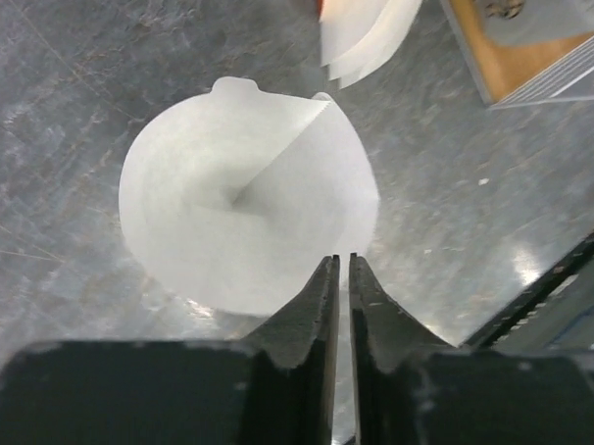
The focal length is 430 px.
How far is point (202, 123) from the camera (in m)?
0.188
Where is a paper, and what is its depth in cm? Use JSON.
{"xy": [251, 200], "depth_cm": 25.7}
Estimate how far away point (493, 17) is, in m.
0.391
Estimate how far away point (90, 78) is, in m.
0.317
